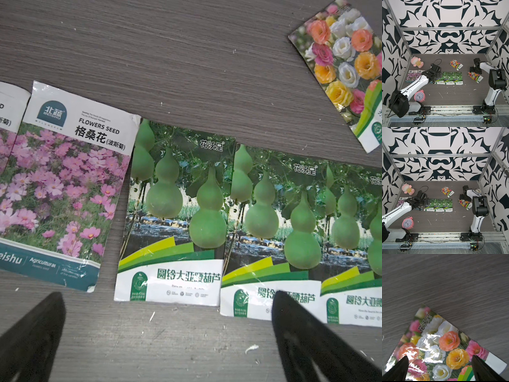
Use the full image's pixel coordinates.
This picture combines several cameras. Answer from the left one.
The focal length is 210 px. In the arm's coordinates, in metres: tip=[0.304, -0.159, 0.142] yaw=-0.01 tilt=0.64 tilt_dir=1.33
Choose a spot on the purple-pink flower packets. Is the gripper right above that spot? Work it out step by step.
Purple-pink flower packets: at (64, 185)
Spot straight below the gripper: (143, 257)
Gap right in the image ≈ -0.079 m
Gap up in the image ≈ 0.066 m
Image right, in the arm's axes = (cos(yaw), sin(yaw)) = (cos(-0.01), sin(-0.01)) = (1.000, -0.010)
Image up, in the arm's axes = (-sin(yaw), cos(yaw)) = (0.010, 1.000)
Move = gap right × image right + gap up × image up = -0.079 × (1.000, -0.010) + 0.066 × (0.010, 1.000) = (-0.078, 0.067) m
New position = tip + move = (0.304, -0.159) + (-0.078, 0.067) = (0.226, -0.092) m
Distance to move = √((-0.078)² + 0.067²) = 0.103 m
Lined up (within 0.02 m)? 0.103 ≥ 0.02, so no
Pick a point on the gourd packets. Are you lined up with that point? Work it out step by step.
Gourd packets: at (176, 215)
Spot straight below the gripper: (143, 257)
Gap right in the image ≈ 0.035 m
Gap up in the image ≈ 0.038 m
Image right, in the arm's axes = (cos(yaw), sin(yaw)) = (cos(-0.01), sin(-0.01)) = (1.000, -0.010)
Image up, in the arm's axes = (-sin(yaw), cos(yaw)) = (0.010, 1.000)
Move = gap right × image right + gap up × image up = 0.035 × (1.000, -0.010) + 0.038 × (0.010, 1.000) = (0.035, 0.038) m
New position = tip + move = (0.304, -0.159) + (0.035, 0.038) = (0.339, -0.121) m
Distance to move = √(0.035² + 0.038²) = 0.052 m
Lined up (within 0.02 m)? 0.052 ≥ 0.02, so no
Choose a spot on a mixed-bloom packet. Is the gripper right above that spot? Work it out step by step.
Mixed-bloom packet: at (351, 73)
Spot straight below the gripper: (143, 257)
Gap right in the image ≈ 0.265 m
Gap up in the image ≈ 0.209 m
Image right, in the arm's axes = (cos(yaw), sin(yaw)) = (cos(-0.01), sin(-0.01)) = (1.000, -0.010)
Image up, in the arm's axes = (-sin(yaw), cos(yaw)) = (0.010, 1.000)
Move = gap right × image right + gap up × image up = 0.265 × (1.000, -0.010) + 0.209 × (0.010, 1.000) = (0.267, 0.206) m
New position = tip + move = (0.304, -0.159) + (0.267, 0.206) = (0.571, 0.047) m
Distance to move = √(0.267² + 0.206²) = 0.337 m
Lined up (within 0.02 m)? 0.337 ≥ 0.02, so no
